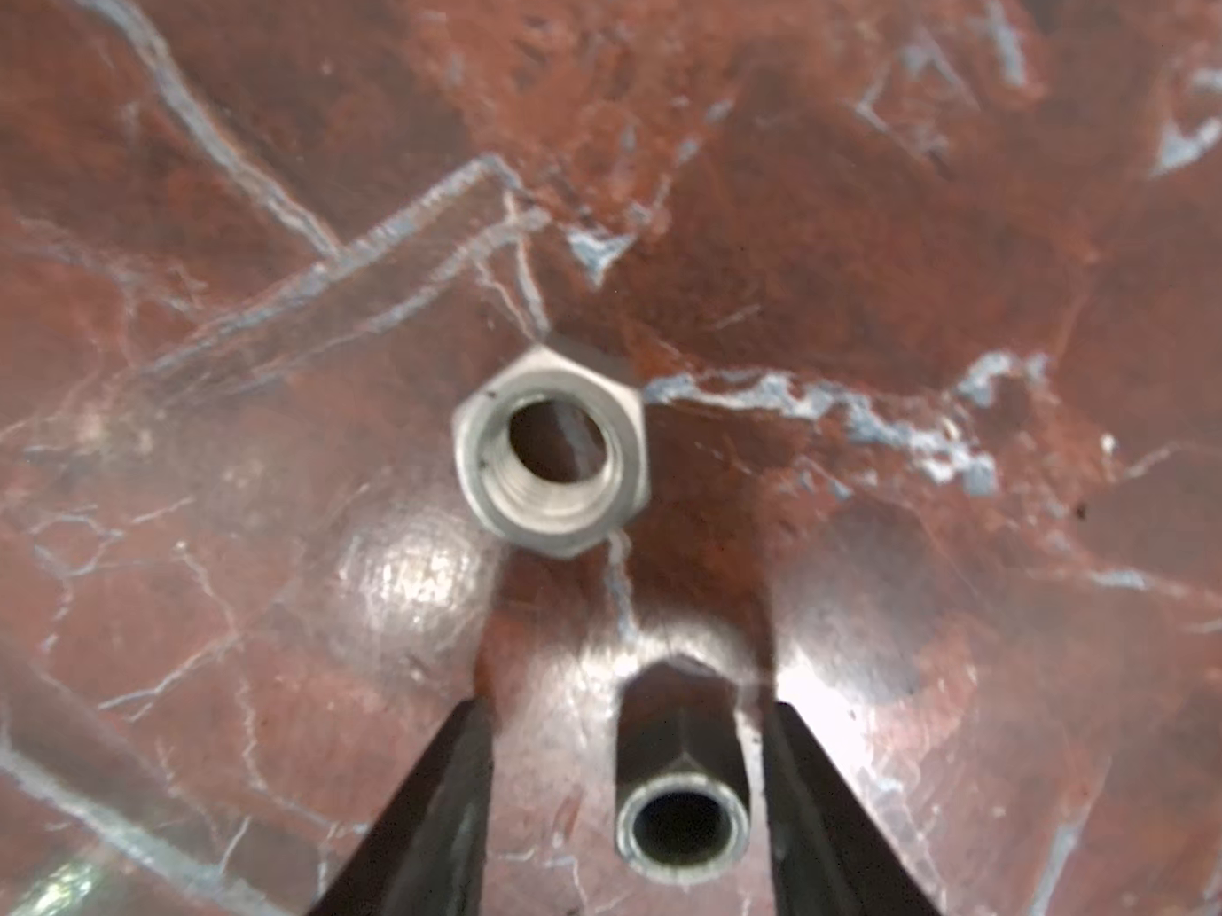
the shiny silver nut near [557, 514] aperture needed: 2.6 cm.
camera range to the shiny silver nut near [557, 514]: 7.9 cm.
